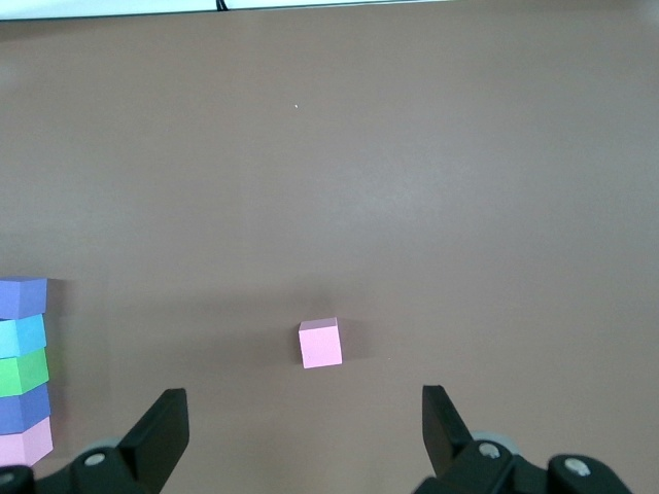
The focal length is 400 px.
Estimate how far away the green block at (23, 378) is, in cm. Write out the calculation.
Real size ≈ 5.9 cm
Edges: (18, 357), (27, 391)
Size in the image = √((27 − 18)² + (391 − 357)²) = 35 px
Distance = focal length × real size / size in the image = 400 × 5.9 / 35 = 67.4 cm
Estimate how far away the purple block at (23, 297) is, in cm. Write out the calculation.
Real size ≈ 6.4 cm
Edges: (23, 277), (23, 317)
Size in the image = 317 − 277 = 40 px
Distance = focal length × real size / size in the image = 400 × 6.4 / 40 = 64.0 cm
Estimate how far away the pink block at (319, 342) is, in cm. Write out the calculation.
Real size ≈ 5.9 cm
Edges: (301, 345), (339, 340)
Size in the image = √((339 − 301)² + (345 − 340)²) = 38 px
Distance = focal length × real size / size in the image = 400 × 5.9 / 38 = 62.1 cm
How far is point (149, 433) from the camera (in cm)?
11.7
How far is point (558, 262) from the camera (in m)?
0.66
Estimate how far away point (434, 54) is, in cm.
64.9
